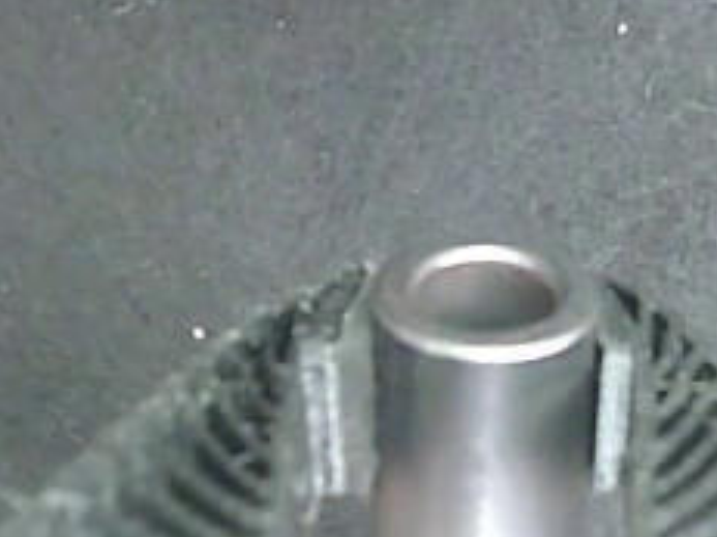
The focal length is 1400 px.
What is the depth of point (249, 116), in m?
0.19
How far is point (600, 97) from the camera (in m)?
0.19
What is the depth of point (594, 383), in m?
0.12
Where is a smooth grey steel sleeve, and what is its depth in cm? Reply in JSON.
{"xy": [495, 355], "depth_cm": 11.6}
